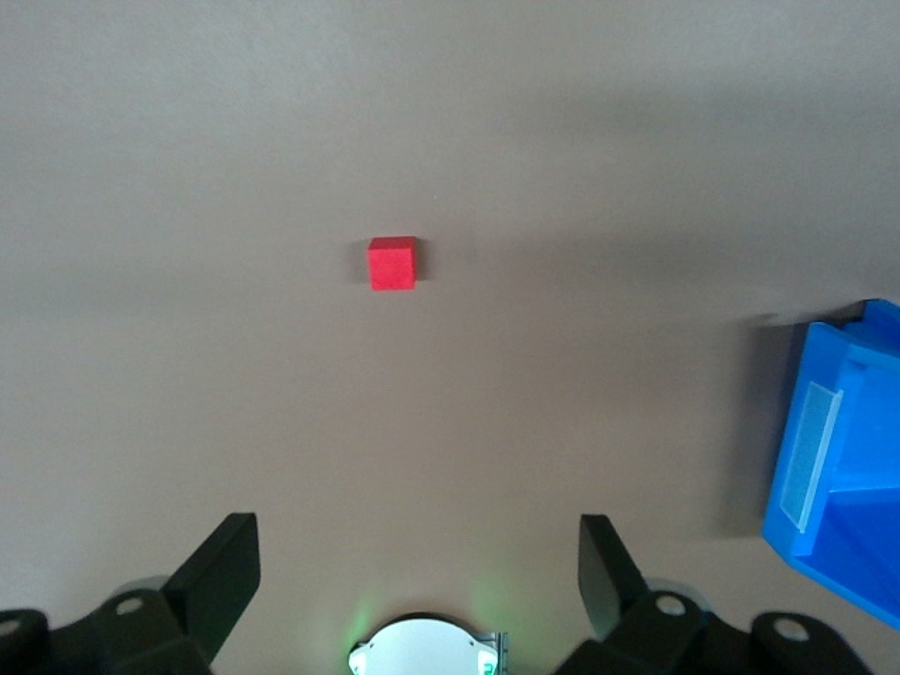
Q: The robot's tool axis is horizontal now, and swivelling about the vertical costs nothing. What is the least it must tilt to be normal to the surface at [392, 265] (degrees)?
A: Approx. 85 deg
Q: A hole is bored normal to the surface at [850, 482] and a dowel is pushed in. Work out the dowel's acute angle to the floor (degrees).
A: Approx. 88 deg
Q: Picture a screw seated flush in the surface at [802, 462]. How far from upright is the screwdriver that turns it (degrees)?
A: Approx. 79 deg
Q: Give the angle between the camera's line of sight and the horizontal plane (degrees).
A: Approx. 65 deg
